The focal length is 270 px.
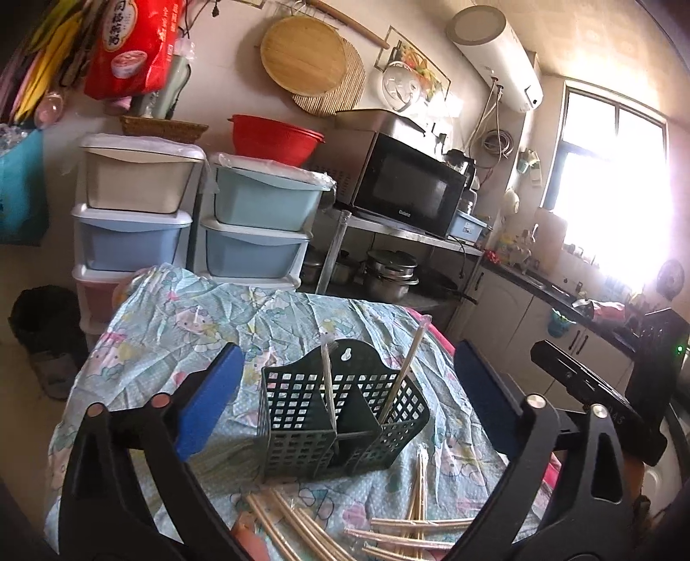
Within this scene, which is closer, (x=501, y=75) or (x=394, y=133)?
(x=394, y=133)

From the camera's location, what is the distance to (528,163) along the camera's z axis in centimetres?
155.7

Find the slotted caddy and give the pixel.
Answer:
[340, 418]

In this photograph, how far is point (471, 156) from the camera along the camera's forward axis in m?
1.635

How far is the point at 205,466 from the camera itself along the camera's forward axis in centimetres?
20.5

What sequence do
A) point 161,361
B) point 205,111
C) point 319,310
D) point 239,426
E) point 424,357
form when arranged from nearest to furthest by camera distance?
point 239,426 < point 161,361 < point 424,357 < point 319,310 < point 205,111

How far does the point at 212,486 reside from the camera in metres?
0.185

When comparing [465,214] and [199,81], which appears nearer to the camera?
[199,81]

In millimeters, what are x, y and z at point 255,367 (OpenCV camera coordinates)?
(-140, 145, 386)

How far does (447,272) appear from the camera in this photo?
1.684 meters

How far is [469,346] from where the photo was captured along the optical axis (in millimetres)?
92

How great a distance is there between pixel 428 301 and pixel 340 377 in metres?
1.215

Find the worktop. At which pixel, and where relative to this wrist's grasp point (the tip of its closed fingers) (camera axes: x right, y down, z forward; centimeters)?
(181,328), offset (-28.4, 5.8, 26.5)

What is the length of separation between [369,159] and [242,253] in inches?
18.28

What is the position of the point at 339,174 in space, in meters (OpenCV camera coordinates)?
(-0.017, -0.339, 0.858)

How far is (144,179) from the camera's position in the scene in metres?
0.451

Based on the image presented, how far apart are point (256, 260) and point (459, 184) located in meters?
0.738

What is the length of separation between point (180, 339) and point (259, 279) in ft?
1.305

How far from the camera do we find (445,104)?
129.8 centimetres
